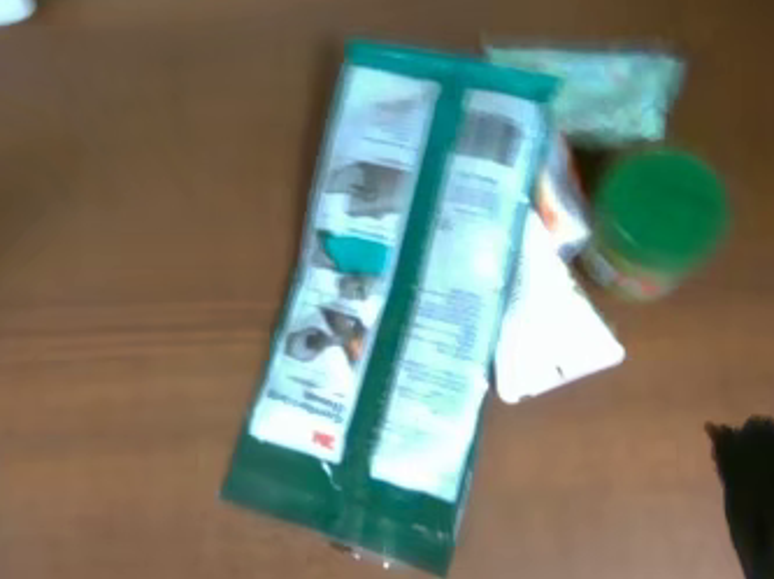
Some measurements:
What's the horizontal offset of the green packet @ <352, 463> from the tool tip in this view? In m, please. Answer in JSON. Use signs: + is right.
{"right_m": 0.007}

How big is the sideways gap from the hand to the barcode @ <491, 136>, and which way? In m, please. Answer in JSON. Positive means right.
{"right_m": 0.091}

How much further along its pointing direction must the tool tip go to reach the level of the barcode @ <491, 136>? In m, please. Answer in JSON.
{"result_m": 0.359}

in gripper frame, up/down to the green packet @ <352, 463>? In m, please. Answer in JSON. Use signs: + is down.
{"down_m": 0.260}

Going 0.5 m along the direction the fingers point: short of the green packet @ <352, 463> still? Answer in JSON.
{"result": false}

